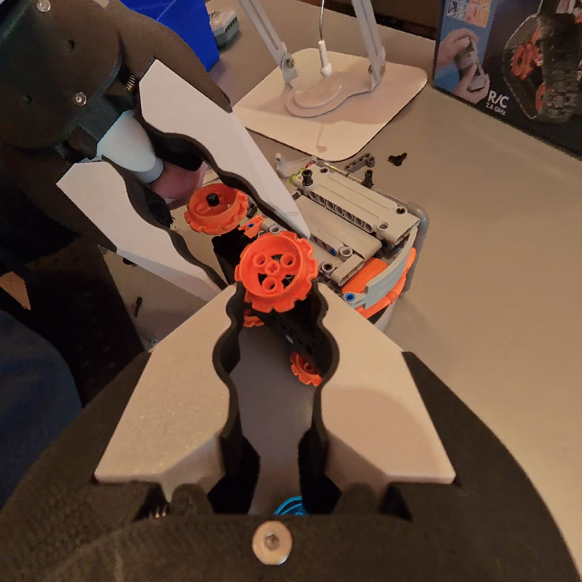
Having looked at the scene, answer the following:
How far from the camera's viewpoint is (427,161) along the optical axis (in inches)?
13.92

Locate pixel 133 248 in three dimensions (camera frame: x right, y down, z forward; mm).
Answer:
(-73, -19, 150)

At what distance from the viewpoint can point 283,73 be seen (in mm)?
479

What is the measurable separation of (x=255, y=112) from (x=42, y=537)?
516 millimetres

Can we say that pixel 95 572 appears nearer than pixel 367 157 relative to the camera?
Yes

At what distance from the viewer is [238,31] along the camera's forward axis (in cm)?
62.6

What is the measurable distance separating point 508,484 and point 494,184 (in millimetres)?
324

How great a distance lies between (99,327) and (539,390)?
382mm

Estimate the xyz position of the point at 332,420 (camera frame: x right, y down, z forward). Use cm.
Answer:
(0.9, 2.9, 7.2)

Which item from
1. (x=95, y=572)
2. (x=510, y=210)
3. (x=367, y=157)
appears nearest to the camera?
(x=95, y=572)

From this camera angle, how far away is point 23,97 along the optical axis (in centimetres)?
14.7

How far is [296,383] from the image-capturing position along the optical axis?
267 millimetres

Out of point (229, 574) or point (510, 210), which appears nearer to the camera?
point (229, 574)

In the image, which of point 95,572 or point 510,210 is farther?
point 510,210

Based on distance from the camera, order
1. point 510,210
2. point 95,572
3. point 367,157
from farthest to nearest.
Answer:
point 367,157 → point 510,210 → point 95,572

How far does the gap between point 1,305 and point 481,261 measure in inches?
16.58

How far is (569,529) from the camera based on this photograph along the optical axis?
0.603ft

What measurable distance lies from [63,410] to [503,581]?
286mm

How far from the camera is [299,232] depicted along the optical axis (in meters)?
0.16

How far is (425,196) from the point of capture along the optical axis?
332mm

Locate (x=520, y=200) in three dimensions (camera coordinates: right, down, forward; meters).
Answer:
(0.198, -0.077, 0.303)

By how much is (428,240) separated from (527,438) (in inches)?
6.72

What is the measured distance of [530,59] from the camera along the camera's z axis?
30.1 centimetres
